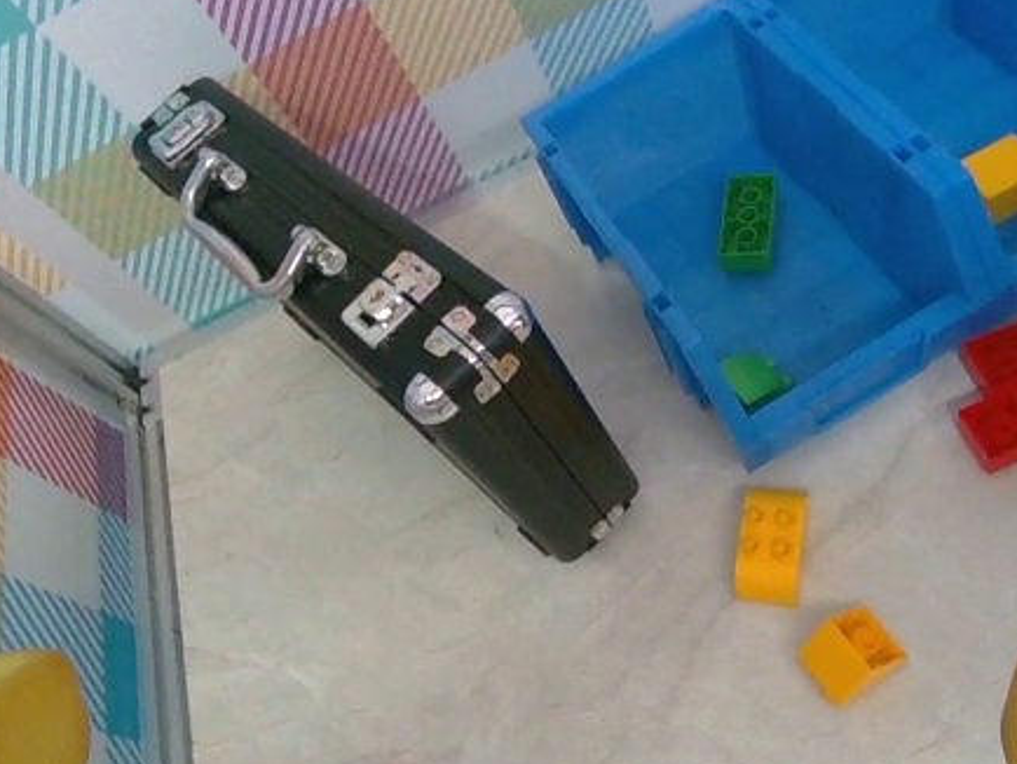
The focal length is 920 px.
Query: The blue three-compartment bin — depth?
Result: The distance from the camera to the blue three-compartment bin comes out to 59.2cm.
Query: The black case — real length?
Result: In real life, the black case is about 34.1cm long.
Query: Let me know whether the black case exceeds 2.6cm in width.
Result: Yep
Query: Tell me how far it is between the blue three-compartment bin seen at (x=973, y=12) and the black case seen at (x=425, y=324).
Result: Going straight from the blue three-compartment bin seen at (x=973, y=12) to the black case seen at (x=425, y=324) covers 44.7cm.
